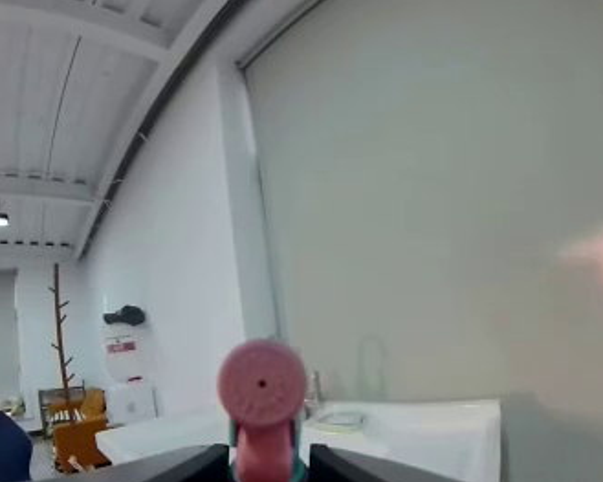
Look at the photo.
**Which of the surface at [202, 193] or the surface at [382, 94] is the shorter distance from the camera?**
It looks like the surface at [382, 94] is nearer.

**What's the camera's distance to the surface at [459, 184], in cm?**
76.3 centimetres or so.

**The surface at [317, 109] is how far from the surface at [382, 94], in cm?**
My estimate is 28.5 centimetres.

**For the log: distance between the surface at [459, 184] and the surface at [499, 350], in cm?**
Just about 46.6 centimetres.

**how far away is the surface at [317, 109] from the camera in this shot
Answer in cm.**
Roughly 116.0 centimetres.

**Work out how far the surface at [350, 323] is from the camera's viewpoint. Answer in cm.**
Its depth is about 89.2 centimetres.

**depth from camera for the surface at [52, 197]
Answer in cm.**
It's about 231.3 centimetres away.

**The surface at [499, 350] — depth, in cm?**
Depth: 60.5 centimetres.

